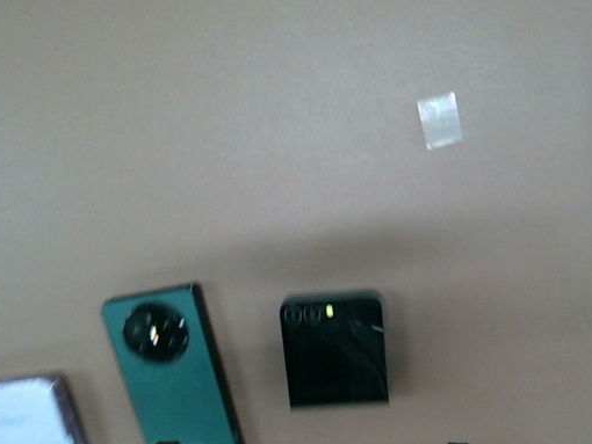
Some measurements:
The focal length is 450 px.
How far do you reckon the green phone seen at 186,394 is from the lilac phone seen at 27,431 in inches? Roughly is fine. 5
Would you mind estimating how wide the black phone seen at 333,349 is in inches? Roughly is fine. 3
